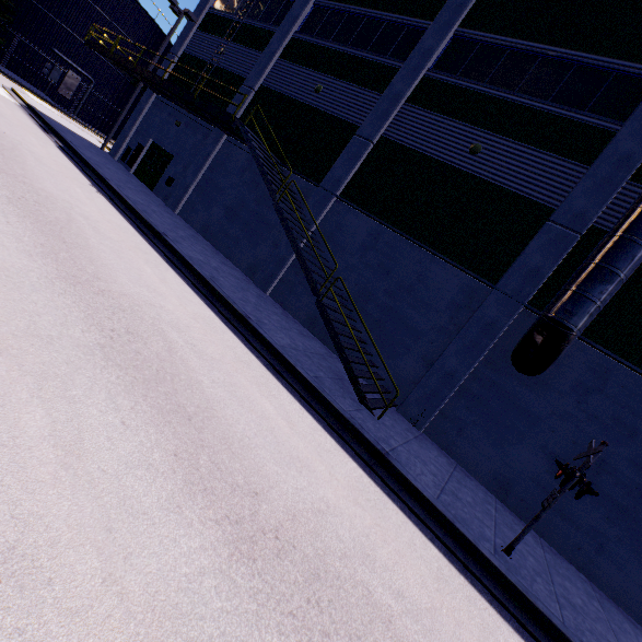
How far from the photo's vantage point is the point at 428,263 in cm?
1210

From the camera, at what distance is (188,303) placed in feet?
27.8

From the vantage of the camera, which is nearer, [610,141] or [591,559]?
[591,559]

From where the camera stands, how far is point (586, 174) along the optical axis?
1029 centimetres

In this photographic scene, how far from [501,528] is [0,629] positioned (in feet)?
29.4

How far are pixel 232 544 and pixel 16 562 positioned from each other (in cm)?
171

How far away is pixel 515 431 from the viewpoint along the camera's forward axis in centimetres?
1015

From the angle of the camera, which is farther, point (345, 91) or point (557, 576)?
point (345, 91)

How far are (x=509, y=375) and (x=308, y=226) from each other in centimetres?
903

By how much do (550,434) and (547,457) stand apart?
62cm

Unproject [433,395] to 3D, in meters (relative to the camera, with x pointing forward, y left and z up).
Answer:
(11.07, -3.51, -2.32)

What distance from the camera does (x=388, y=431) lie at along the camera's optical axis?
8.97 m

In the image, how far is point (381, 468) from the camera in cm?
715

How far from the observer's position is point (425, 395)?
1117 centimetres

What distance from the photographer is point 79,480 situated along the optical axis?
9.74 ft

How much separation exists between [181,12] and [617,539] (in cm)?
3133

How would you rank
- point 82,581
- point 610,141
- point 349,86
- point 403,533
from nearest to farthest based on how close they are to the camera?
point 82,581, point 403,533, point 610,141, point 349,86

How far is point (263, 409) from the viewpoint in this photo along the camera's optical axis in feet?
20.4

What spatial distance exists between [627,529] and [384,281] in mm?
9203

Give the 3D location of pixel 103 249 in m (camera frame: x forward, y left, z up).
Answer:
(7.92, 5.00, 1.63)

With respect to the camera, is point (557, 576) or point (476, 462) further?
point (476, 462)

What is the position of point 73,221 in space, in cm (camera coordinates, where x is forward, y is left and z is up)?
(828, 596, 240)

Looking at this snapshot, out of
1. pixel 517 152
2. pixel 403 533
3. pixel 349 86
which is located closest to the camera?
pixel 403 533
